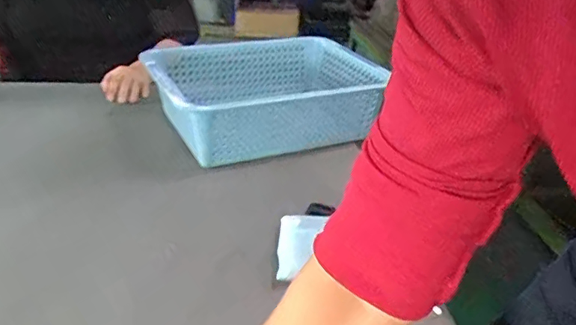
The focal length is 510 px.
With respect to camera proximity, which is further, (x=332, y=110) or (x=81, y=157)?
(x=81, y=157)

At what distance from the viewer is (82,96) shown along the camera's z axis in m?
1.092

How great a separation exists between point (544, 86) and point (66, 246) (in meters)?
0.612

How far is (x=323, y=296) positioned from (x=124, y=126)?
0.909 meters

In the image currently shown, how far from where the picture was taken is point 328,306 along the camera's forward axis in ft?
1.093

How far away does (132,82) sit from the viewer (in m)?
1.102

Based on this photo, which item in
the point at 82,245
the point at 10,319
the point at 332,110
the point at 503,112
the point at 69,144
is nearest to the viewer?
the point at 503,112

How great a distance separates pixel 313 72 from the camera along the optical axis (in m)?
1.132

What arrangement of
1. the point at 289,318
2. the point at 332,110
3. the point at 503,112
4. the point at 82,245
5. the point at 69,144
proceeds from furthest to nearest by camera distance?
1. the point at 69,144
2. the point at 332,110
3. the point at 82,245
4. the point at 289,318
5. the point at 503,112

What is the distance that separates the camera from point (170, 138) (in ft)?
3.976

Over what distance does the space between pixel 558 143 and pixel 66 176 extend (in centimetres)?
100.6

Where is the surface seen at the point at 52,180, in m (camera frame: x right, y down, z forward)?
(-0.480, 0.036, 1.039)

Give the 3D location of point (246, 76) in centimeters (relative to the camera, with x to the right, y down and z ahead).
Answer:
(-8.9, -18.3, 108.8)

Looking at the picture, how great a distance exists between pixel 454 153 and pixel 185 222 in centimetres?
55.7

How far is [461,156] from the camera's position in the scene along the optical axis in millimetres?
272

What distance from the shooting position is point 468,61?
23.2cm

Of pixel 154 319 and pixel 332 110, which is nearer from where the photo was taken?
pixel 154 319

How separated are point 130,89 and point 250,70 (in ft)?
0.860

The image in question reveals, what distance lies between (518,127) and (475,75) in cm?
4.2

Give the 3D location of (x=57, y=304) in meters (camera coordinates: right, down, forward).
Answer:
(-0.292, 0.180, 0.646)

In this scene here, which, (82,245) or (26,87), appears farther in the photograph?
(26,87)

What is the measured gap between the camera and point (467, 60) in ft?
0.760

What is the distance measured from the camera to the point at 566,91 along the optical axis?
0.221 meters
